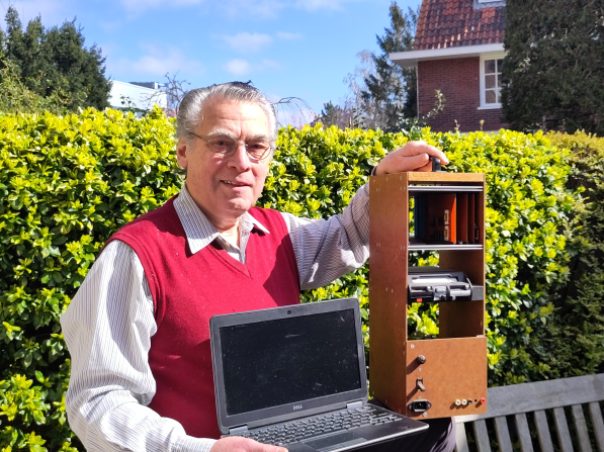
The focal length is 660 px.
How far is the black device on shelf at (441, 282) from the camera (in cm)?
216.6
